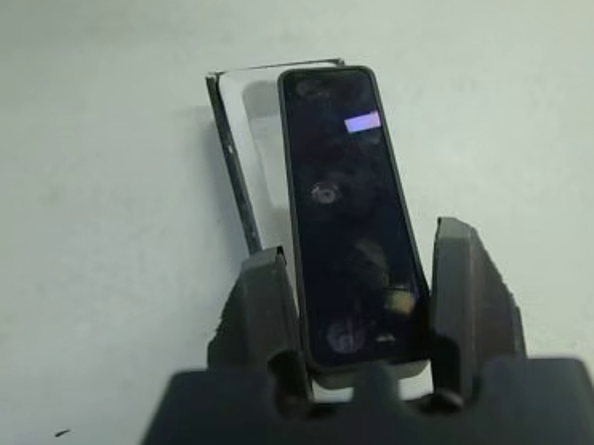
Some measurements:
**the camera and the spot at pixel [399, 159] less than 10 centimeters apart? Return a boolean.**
false

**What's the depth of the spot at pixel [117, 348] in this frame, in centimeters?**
~15.4 centimeters

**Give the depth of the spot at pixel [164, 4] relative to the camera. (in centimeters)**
~22.2 centimeters

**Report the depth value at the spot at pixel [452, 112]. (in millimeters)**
~199 millimeters

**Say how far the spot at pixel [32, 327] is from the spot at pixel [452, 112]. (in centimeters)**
~17.0 centimeters

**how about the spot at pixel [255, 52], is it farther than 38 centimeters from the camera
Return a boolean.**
false

